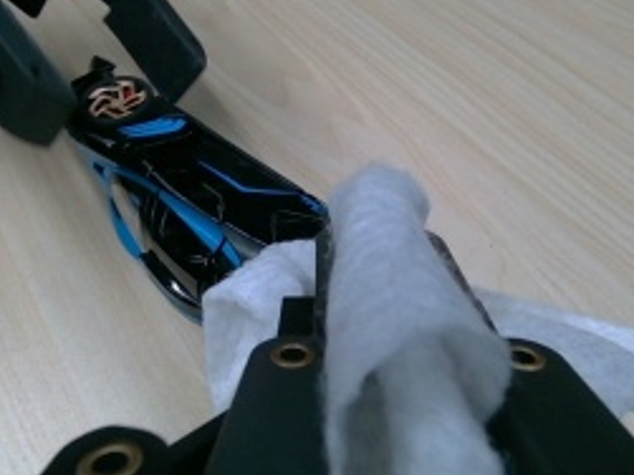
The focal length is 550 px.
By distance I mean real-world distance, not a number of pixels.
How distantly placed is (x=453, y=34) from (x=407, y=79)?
49mm

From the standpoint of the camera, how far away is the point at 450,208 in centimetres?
21.8

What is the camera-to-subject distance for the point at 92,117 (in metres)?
0.185

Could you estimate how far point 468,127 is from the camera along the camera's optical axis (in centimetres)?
24.6

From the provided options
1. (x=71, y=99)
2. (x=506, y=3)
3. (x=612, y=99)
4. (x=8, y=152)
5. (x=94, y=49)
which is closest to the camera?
(x=71, y=99)

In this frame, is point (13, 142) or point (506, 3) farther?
point (506, 3)

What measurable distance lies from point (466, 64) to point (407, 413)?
0.247 meters

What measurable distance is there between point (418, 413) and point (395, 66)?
0.239 meters

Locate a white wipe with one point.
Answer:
(392, 304)

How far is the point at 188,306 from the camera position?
0.184m

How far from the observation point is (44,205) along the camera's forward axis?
0.717ft

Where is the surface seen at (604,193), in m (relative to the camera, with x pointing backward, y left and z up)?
(-0.223, -0.118, 0.018)

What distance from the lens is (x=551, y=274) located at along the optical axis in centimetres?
19.9

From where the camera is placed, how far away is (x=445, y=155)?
236 millimetres

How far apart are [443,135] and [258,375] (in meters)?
0.196

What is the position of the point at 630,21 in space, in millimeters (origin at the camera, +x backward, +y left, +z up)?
(-299, -174, 120)

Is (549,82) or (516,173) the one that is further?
(549,82)

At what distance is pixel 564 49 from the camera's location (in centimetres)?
28.2
